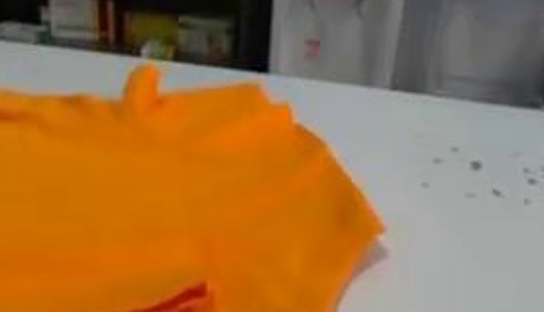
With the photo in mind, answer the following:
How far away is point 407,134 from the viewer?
20.46 inches

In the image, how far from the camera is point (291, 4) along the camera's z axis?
5.020 ft

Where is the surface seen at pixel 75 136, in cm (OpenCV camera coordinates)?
(-13.8, -1.3, 46.4)

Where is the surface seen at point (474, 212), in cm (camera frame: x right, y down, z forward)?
(13.0, 3.7, 40.8)

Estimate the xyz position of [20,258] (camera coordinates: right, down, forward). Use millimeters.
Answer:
(-127, 52, 325)

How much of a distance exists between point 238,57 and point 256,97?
1.346 meters

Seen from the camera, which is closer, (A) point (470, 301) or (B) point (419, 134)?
(A) point (470, 301)

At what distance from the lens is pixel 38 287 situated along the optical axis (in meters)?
0.301

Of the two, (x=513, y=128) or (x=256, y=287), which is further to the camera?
(x=513, y=128)

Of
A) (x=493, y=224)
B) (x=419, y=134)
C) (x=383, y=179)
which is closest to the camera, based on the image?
(x=493, y=224)

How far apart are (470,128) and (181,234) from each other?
0.977 ft

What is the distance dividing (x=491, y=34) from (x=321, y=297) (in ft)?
5.584

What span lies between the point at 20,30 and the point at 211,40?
0.522 metres

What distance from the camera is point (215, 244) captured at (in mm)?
343

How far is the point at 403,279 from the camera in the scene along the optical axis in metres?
0.335

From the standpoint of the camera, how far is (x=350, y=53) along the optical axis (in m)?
1.576

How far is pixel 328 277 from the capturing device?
1.058ft

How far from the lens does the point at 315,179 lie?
0.413 meters

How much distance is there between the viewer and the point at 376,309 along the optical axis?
31.0cm

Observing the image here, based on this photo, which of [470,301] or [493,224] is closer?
[470,301]

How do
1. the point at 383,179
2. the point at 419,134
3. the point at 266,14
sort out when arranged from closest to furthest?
the point at 383,179, the point at 419,134, the point at 266,14

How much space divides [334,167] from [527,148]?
18.9 centimetres

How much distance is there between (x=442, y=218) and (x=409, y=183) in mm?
50
